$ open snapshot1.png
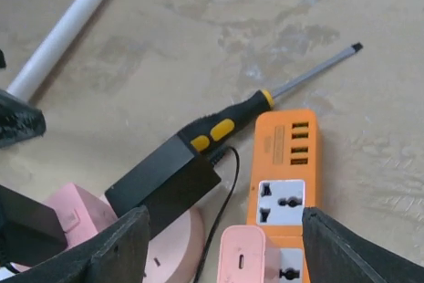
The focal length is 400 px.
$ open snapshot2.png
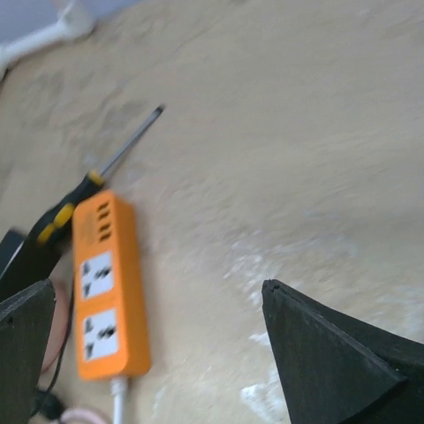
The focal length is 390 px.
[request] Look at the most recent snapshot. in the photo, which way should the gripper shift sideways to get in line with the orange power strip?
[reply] left
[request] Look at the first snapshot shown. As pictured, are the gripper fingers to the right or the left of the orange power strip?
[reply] left
